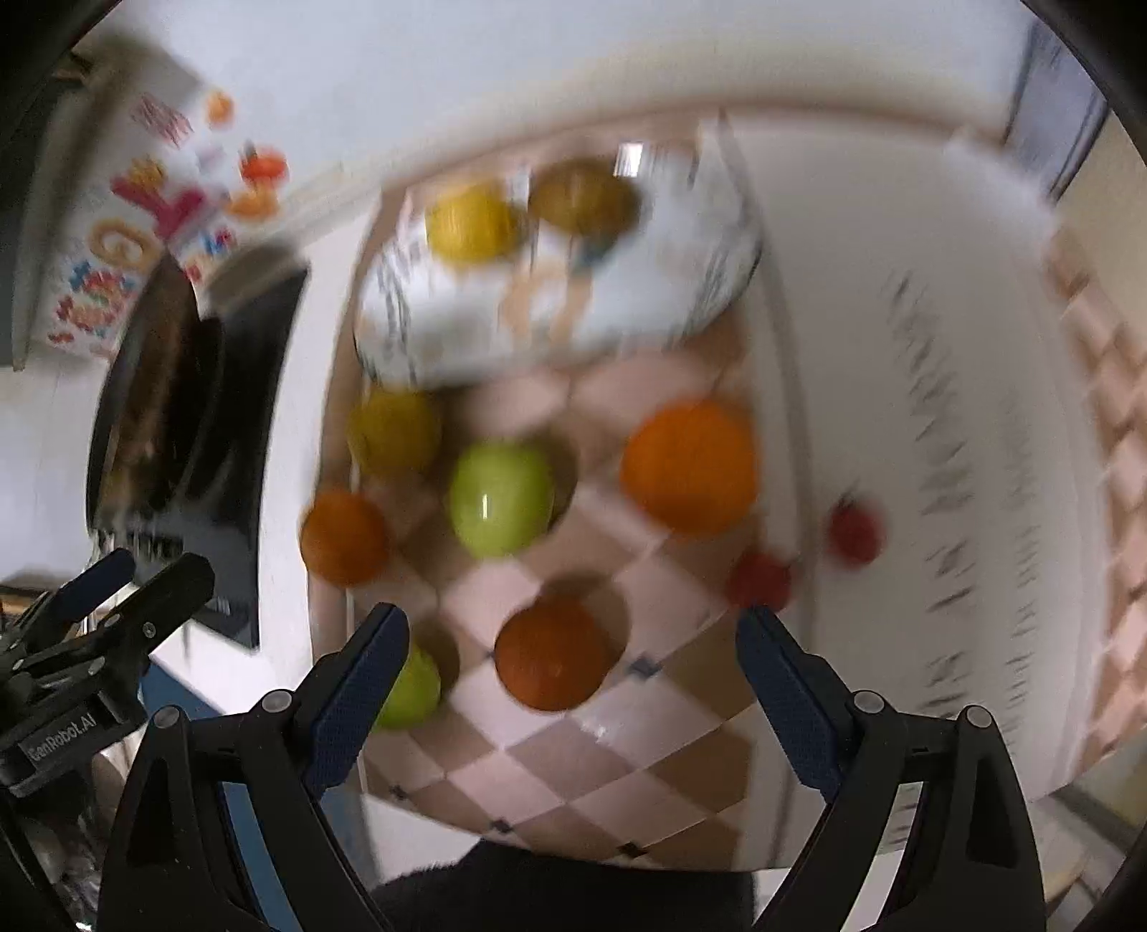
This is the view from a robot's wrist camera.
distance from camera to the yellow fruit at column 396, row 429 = 22.7 cm
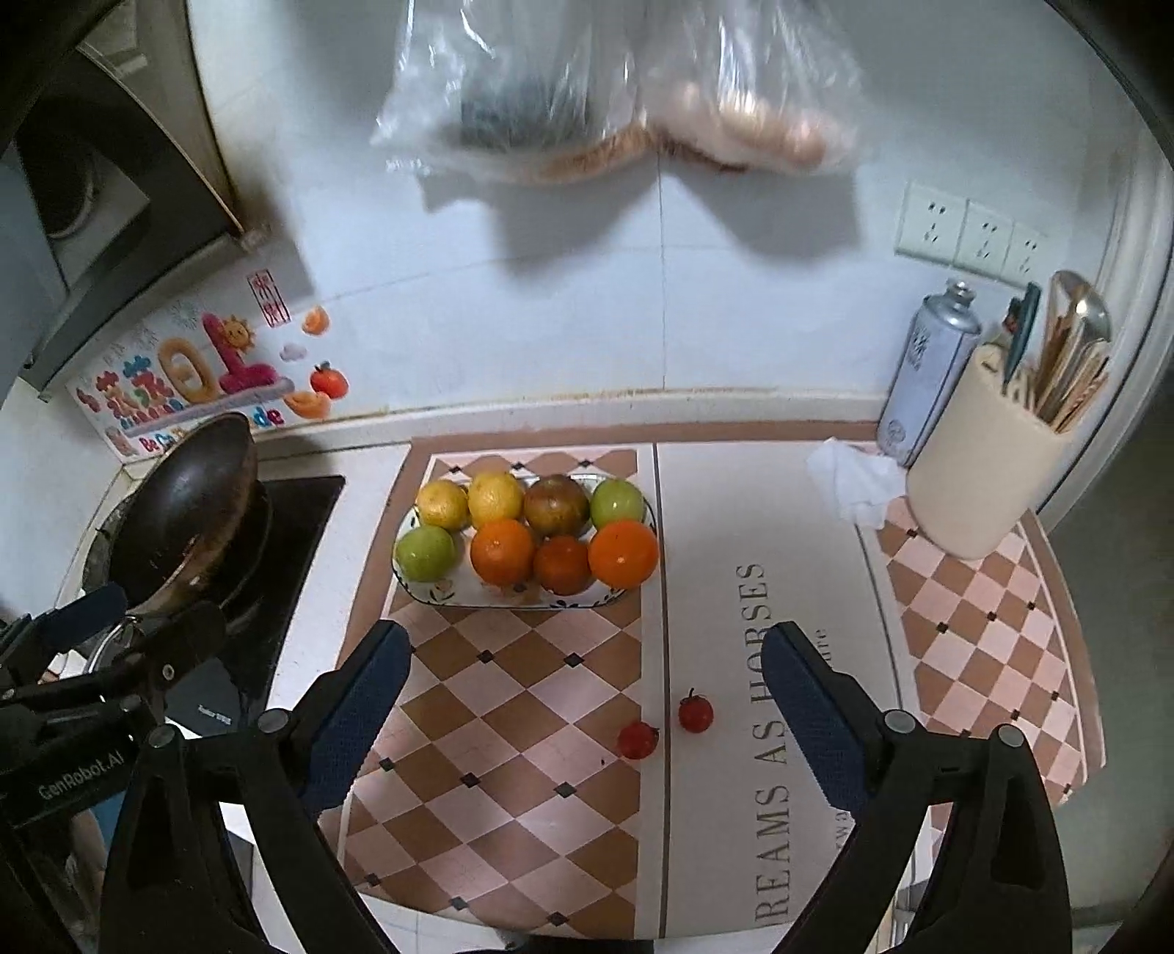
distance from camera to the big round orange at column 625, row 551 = 37.3 cm
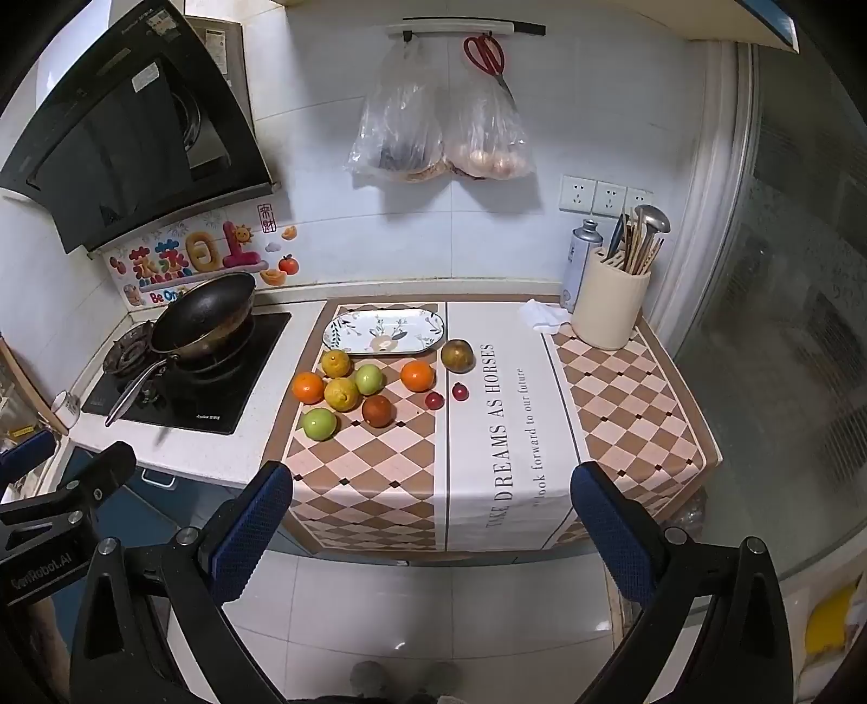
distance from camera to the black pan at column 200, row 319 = 73.4 cm
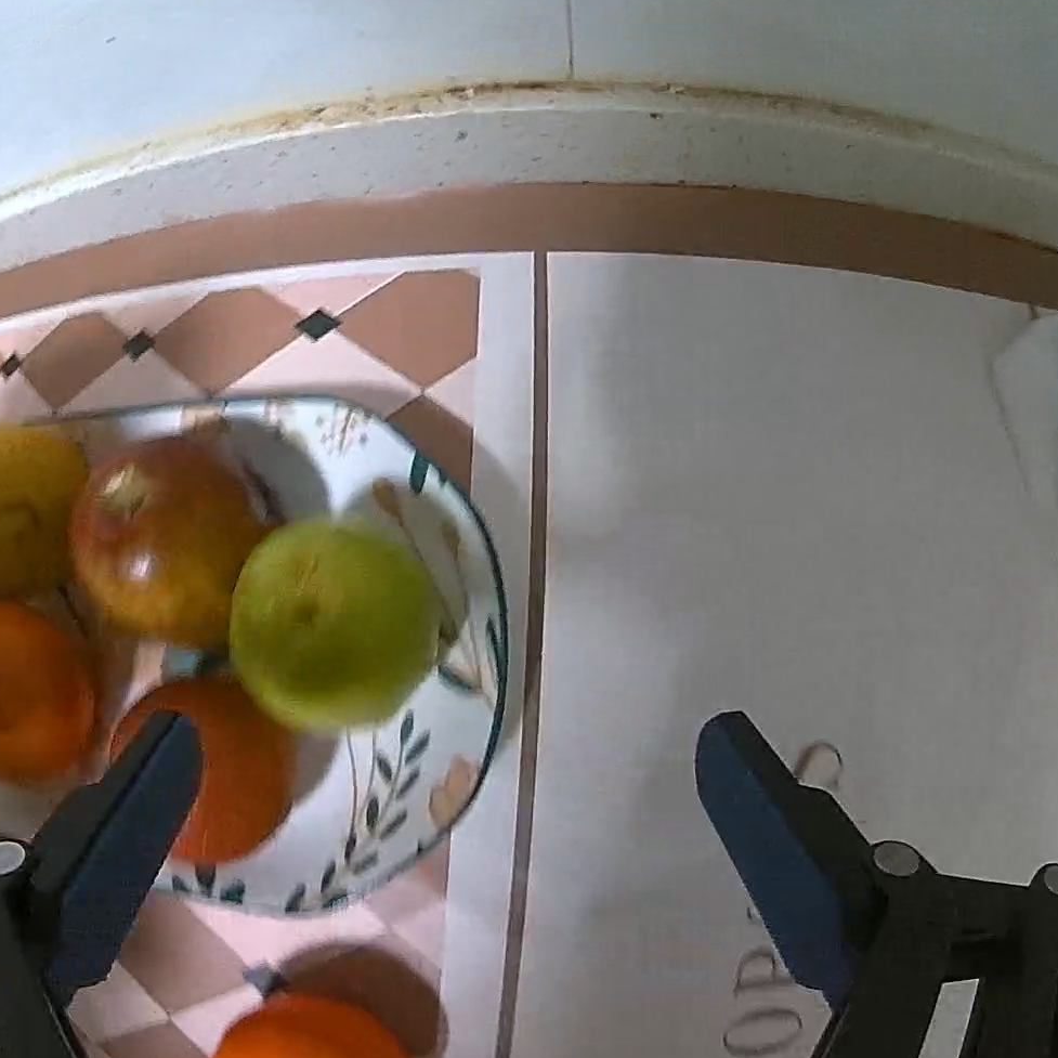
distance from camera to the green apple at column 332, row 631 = 14.7 cm
